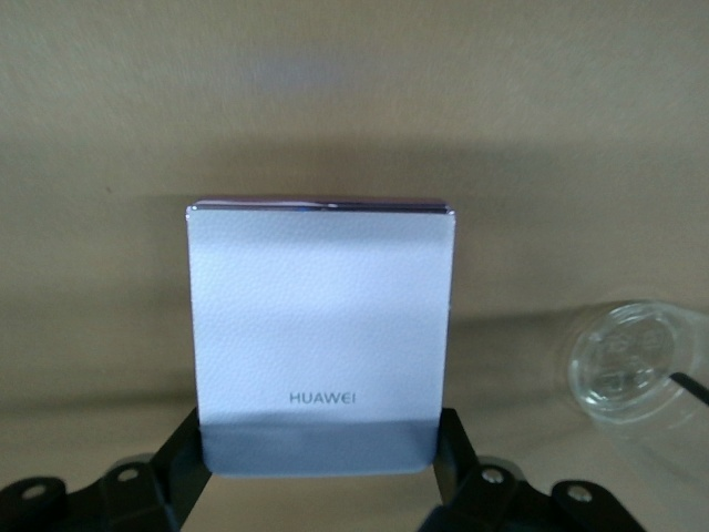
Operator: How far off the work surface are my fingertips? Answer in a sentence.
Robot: I'd estimate 2.0 centimetres.
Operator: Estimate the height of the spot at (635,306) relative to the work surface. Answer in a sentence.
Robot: Its height is 0.0 centimetres.
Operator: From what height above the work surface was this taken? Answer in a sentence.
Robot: It's 15.7 centimetres up.
